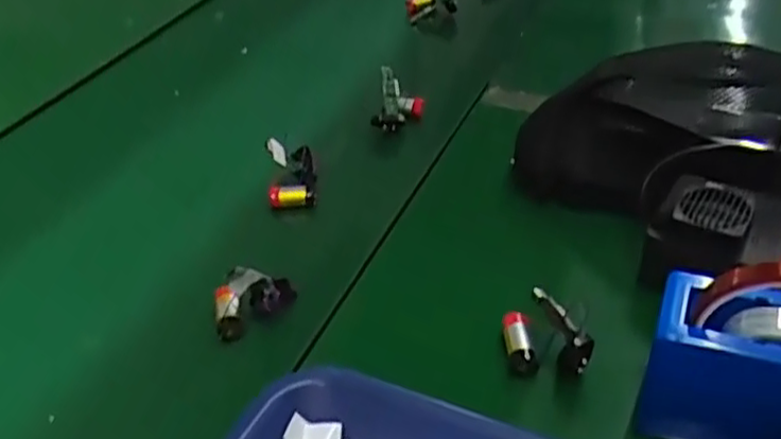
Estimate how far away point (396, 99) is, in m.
0.616
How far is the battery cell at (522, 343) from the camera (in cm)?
42.8
